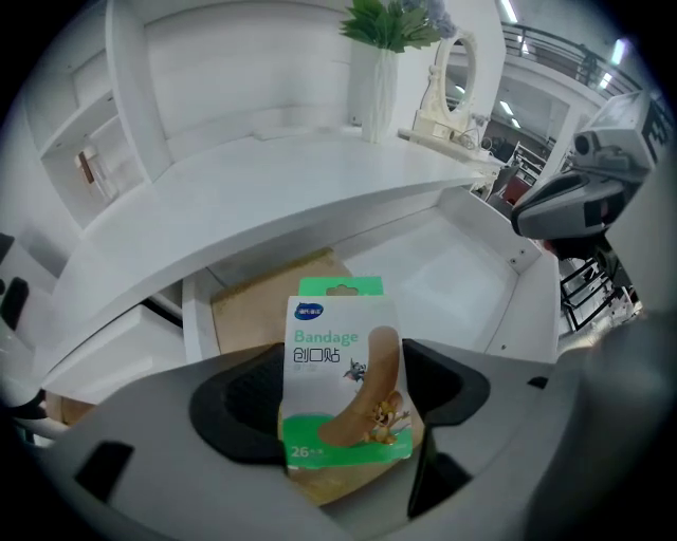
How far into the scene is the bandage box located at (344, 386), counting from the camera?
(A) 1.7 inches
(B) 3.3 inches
B
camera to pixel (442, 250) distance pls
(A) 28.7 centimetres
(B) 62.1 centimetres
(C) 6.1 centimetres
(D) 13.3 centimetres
A
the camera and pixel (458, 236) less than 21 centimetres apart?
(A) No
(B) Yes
A
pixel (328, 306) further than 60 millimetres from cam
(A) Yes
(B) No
A
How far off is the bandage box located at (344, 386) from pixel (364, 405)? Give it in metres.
0.017 metres
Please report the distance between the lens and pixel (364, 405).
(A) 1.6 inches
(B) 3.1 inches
B
